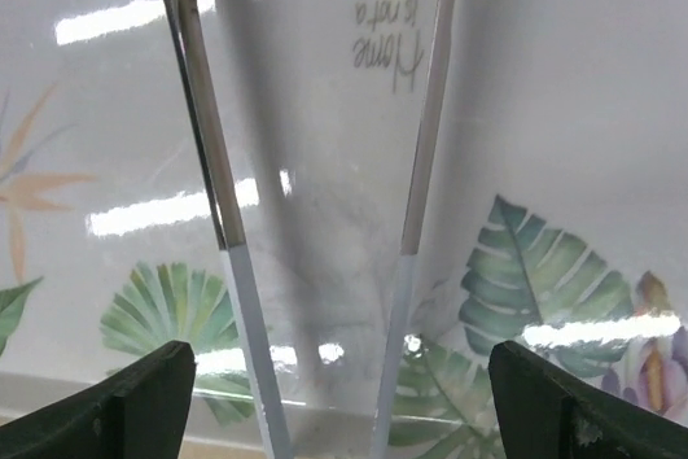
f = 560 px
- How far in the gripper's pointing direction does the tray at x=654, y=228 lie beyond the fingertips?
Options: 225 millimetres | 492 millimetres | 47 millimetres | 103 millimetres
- 47 millimetres
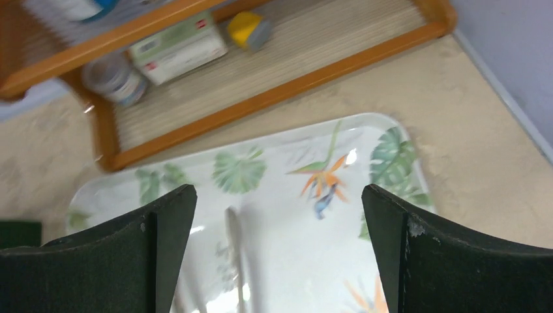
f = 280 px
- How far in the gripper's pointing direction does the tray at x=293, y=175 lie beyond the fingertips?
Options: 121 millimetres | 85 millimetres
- 121 millimetres
